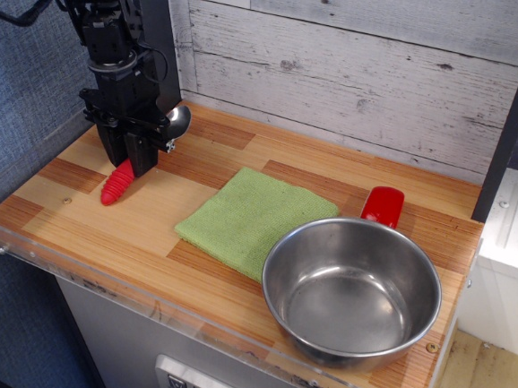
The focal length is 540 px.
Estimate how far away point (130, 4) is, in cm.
42.1
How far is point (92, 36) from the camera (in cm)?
42.1
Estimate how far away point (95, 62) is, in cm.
43.5
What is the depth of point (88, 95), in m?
0.490
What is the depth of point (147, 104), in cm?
47.6
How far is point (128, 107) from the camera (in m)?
0.462
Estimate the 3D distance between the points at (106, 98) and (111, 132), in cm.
3.7
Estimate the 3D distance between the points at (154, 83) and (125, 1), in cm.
8.6
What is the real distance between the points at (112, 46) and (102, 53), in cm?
1.1
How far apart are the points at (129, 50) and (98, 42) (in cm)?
2.9
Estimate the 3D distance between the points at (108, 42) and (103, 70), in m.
0.022
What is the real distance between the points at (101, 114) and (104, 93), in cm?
3.5
